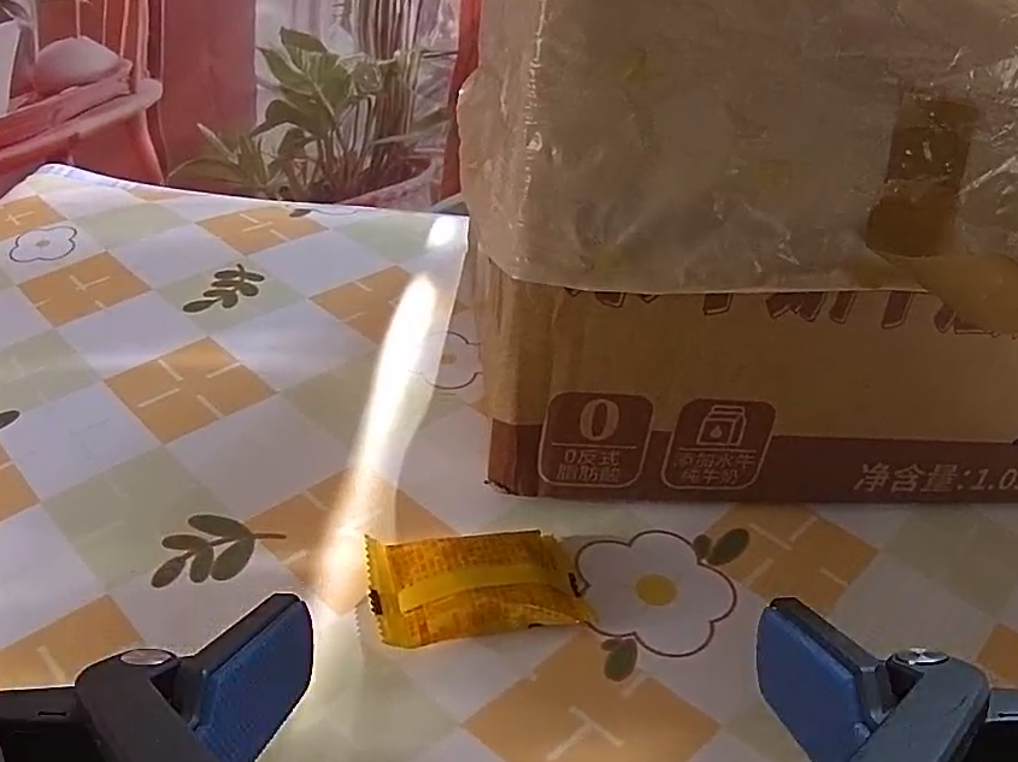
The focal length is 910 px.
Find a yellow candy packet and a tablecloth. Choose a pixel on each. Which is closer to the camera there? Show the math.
Yellow candy packet: pixel (475, 591), depth ≈ 27.3 cm
Tablecloth: pixel (89, 356), depth ≈ 36.5 cm
Comparison: 27.3 < 36.5
Closer: yellow candy packet
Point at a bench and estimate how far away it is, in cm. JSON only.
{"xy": [89, 429], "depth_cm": 32.8}
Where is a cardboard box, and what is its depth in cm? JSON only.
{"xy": [800, 260], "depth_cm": 26.3}
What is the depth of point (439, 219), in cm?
50.0
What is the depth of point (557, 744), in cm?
24.8
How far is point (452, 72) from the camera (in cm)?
104.7
